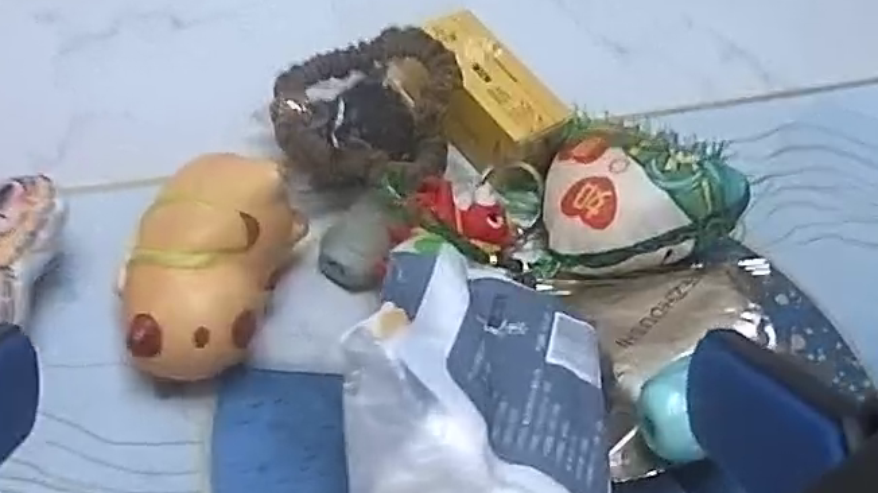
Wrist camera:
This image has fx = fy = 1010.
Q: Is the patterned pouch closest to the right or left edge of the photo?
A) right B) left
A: B)
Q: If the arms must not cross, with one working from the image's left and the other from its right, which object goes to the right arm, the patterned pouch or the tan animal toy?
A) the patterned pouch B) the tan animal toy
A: B)
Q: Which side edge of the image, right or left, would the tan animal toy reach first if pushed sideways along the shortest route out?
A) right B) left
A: B)
